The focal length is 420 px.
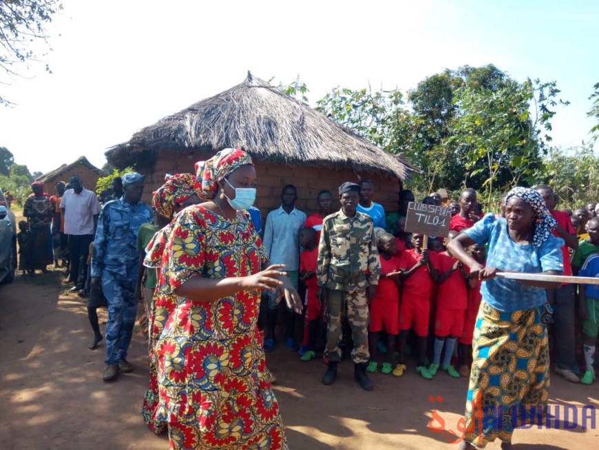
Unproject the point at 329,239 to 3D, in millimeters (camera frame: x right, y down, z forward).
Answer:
(304, 147, 4285)

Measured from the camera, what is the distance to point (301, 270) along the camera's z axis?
5.14m

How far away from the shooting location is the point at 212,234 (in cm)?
198

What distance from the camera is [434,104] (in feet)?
54.0

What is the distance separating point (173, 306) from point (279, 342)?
2963 mm

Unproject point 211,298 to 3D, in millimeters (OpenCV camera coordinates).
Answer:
(-387, 324, 1857)

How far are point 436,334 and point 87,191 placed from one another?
19.9 ft

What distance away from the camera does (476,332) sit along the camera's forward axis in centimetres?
301

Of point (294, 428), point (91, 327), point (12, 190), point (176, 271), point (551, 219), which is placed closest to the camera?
point (176, 271)

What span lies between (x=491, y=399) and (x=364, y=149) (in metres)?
4.05

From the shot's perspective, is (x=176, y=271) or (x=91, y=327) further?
(x=91, y=327)

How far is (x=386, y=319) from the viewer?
15.7 ft

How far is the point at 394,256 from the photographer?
484cm

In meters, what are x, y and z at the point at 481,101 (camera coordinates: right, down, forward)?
(4.30, -2.91, 9.95)

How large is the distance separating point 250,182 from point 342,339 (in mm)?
3687

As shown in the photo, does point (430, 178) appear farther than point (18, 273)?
Yes

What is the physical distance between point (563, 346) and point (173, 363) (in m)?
4.77

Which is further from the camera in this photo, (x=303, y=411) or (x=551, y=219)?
(x=303, y=411)

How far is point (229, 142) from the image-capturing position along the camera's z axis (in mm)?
5266

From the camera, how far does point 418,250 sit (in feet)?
15.5

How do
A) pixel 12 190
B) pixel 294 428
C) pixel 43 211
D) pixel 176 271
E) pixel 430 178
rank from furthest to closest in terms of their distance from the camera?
pixel 12 190, pixel 430 178, pixel 43 211, pixel 294 428, pixel 176 271

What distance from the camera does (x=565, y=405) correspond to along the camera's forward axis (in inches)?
162

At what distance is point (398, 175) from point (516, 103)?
521cm
